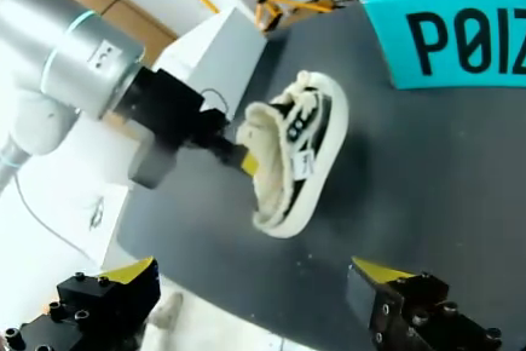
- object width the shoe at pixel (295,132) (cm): 13.6
